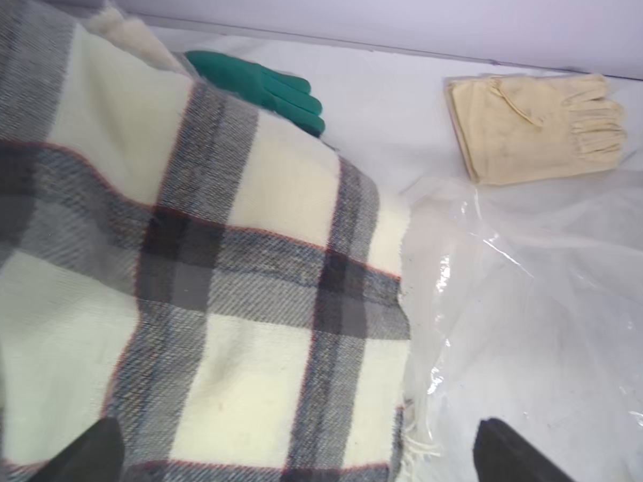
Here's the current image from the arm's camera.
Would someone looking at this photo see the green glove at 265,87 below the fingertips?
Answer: No.
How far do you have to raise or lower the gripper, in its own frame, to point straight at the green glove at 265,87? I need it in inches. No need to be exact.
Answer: Go 2 in up.
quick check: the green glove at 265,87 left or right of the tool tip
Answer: The green glove at 265,87? left.
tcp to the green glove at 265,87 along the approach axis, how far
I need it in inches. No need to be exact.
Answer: Close to 15 in.
